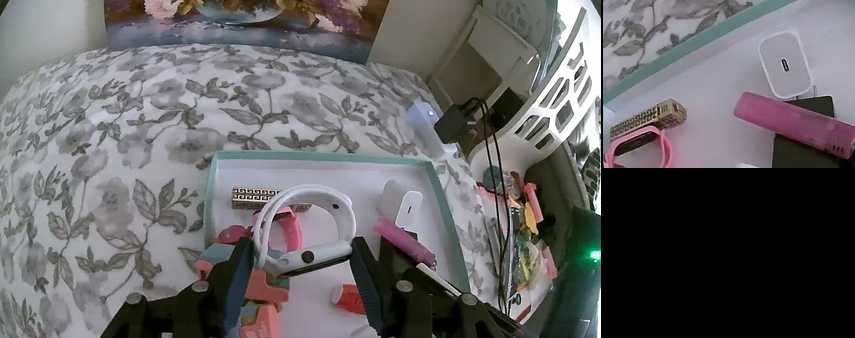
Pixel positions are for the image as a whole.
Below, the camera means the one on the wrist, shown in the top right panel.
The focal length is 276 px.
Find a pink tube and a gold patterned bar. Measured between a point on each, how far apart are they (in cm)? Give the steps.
Pink tube: pixel (795, 121), depth ~ 15.9 cm
Gold patterned bar: pixel (649, 121), depth ~ 22.4 cm
Difference in the image plane ~ 11.6 cm
Depth difference = 22.4 - 15.9 = 6.5 cm
Total distance = sqrt(difference in the image plane**2 + depth difference**2) = sqrt(11.6**2 + 6.5**2) = 13.3 cm
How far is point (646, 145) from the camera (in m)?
0.24
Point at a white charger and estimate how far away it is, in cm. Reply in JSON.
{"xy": [783, 65], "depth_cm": 17.0}
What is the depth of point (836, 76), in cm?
20.1
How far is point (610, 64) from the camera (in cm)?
31.7
